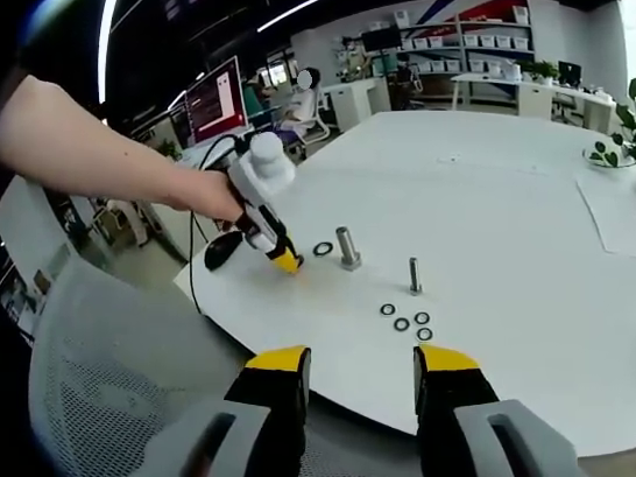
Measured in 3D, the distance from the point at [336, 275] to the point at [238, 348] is 18.9 cm.
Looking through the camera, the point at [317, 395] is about 23.9 cm away.
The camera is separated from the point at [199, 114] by 77.7 cm.
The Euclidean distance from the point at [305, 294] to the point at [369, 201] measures 24.7 cm.
